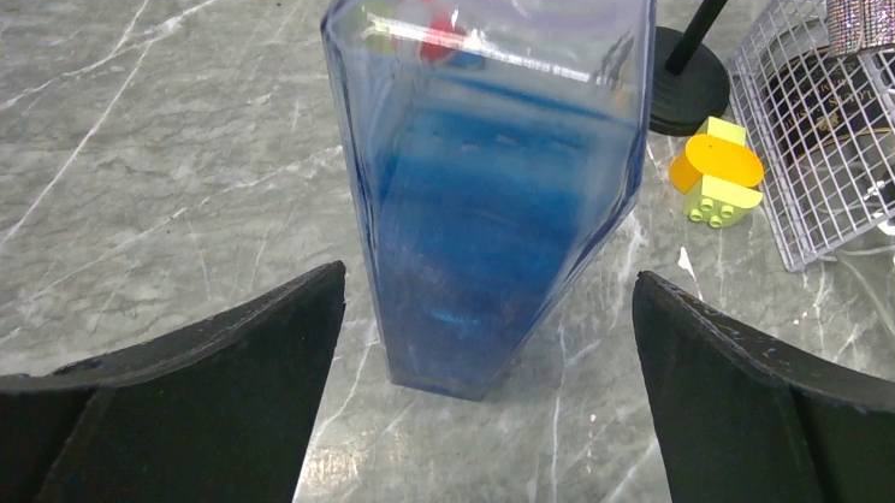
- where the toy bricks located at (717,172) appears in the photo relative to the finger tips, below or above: above
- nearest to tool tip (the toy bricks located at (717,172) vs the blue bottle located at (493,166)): blue bottle
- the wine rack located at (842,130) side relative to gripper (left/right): right
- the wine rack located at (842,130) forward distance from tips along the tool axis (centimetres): 19.0
